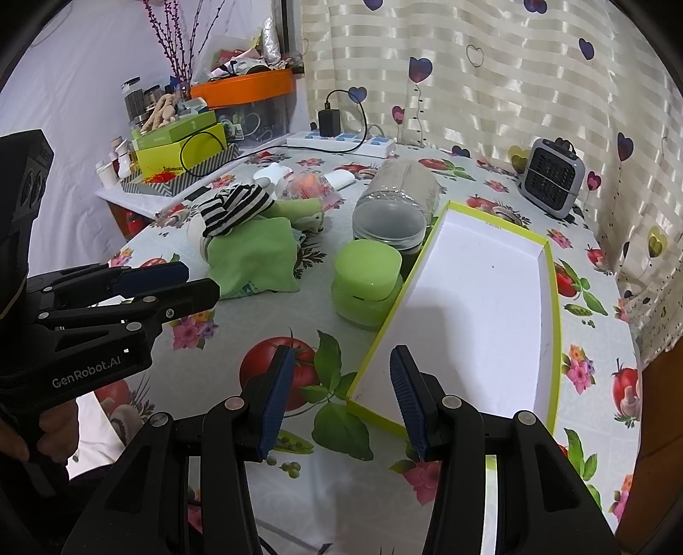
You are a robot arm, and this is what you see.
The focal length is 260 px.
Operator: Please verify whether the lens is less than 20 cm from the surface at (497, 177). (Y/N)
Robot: N
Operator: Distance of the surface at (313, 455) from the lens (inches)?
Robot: 6.1
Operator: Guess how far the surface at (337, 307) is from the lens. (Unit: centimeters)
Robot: 22.0
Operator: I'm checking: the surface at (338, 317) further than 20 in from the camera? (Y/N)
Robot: N
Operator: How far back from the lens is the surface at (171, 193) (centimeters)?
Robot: 44.2
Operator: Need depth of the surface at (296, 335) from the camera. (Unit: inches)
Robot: 8.7
